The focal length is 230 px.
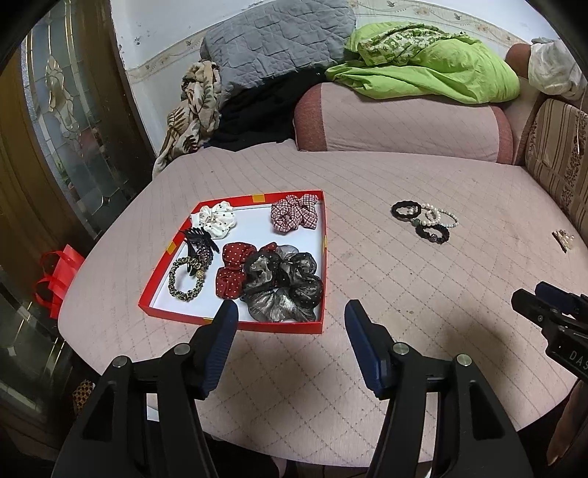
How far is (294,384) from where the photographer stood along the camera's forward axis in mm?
205

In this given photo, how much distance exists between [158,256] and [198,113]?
60.6 cm

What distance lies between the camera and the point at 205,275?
32.5 cm

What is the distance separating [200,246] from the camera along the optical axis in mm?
330

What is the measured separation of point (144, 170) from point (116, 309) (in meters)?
0.983

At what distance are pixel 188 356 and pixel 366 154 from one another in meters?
0.643

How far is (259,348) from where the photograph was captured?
24.0cm

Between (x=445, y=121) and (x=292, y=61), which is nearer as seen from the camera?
(x=445, y=121)

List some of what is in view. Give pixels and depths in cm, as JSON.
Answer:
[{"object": "red tray", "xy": [158, 290], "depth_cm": 31.4}]

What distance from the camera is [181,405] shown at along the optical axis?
0.049m

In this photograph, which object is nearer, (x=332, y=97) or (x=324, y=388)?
(x=324, y=388)

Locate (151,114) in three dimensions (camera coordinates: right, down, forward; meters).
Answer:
(-0.776, -0.727, 0.913)

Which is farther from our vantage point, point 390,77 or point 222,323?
point 390,77

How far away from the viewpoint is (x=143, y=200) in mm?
615

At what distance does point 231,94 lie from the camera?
67.7 centimetres

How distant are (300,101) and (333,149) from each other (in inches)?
7.90

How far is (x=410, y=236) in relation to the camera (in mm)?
336

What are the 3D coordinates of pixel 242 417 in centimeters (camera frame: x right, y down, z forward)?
(-5.3, 18.1, 18.5)
